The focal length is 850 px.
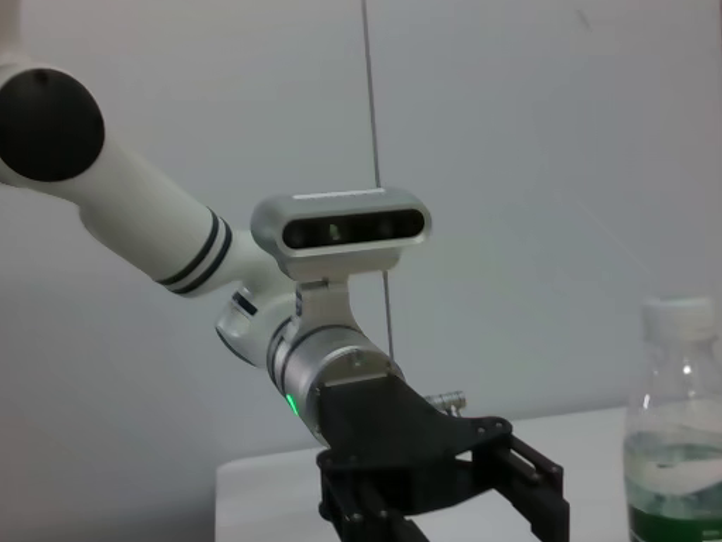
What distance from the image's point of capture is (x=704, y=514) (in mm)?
377

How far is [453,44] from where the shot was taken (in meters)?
0.872

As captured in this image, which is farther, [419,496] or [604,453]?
[604,453]

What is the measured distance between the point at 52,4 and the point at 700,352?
2.150ft

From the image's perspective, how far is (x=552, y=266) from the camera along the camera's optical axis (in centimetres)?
91.7

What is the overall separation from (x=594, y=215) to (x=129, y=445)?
535 millimetres

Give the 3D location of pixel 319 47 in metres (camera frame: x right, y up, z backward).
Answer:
(-0.041, 0.221, -0.845)

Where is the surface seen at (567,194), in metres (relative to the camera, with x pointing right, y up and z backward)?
(0.223, 0.083, -0.912)

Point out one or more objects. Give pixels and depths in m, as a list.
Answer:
- bottle (686,484): 0.379 m

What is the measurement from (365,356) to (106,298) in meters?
0.416

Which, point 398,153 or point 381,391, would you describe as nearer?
point 381,391

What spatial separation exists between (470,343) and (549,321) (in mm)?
93

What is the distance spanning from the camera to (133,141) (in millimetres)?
819

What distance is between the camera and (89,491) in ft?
2.740

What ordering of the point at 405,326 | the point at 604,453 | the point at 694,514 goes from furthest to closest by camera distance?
the point at 405,326, the point at 604,453, the point at 694,514

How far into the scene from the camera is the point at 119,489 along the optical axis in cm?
84.0

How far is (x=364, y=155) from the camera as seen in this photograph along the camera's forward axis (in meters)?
0.863

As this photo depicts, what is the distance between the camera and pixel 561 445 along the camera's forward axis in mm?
804
